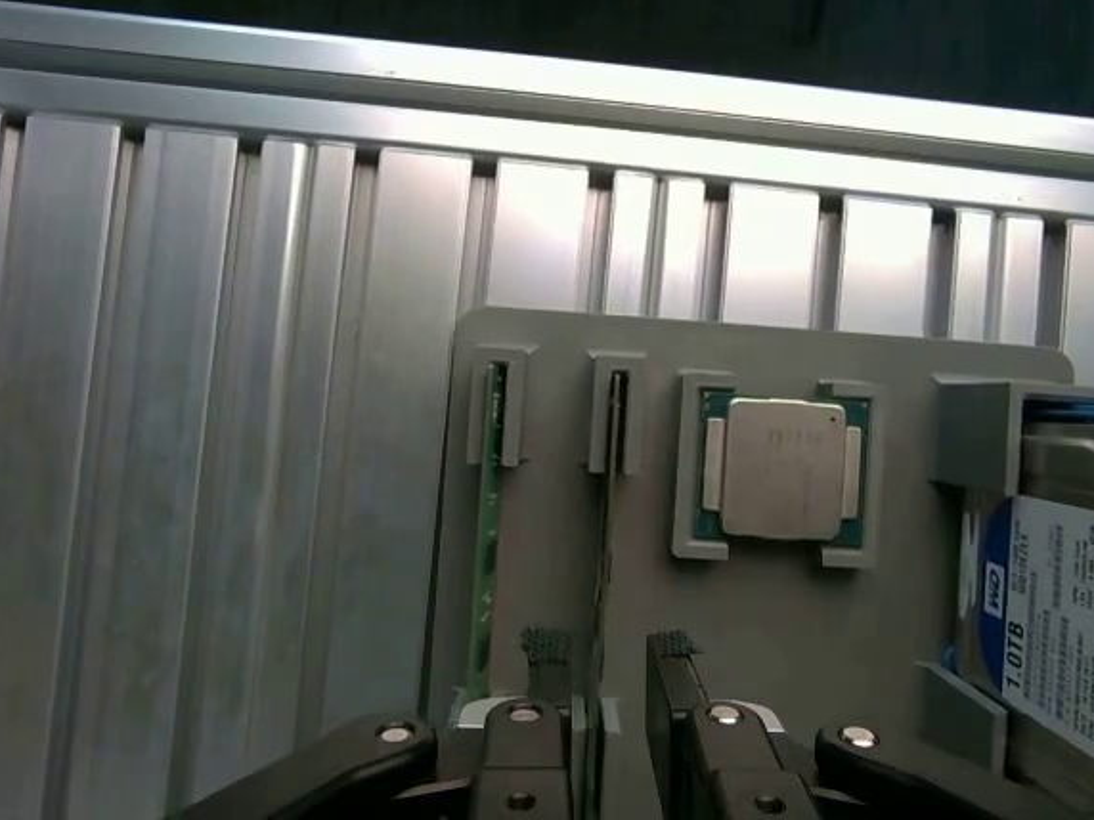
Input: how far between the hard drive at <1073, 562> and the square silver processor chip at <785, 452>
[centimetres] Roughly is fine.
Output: 8
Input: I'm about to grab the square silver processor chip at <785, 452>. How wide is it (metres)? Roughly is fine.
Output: 0.04
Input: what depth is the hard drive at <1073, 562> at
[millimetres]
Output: 189
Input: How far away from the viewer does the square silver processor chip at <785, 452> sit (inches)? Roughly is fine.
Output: 9
